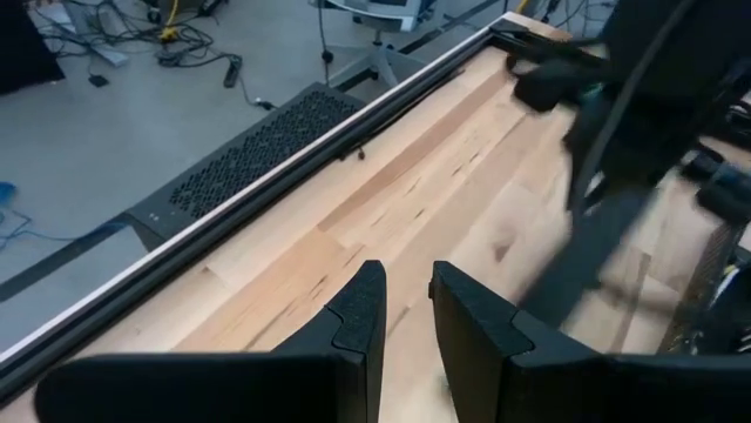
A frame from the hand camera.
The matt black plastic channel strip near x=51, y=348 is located 32.8 centimeters from the end effector's fingertips.
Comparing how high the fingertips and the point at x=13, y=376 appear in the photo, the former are higher.
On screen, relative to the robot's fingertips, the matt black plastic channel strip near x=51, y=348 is lower.
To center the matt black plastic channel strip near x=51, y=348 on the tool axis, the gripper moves 26.2 centimeters left and 13.9 centimeters down.
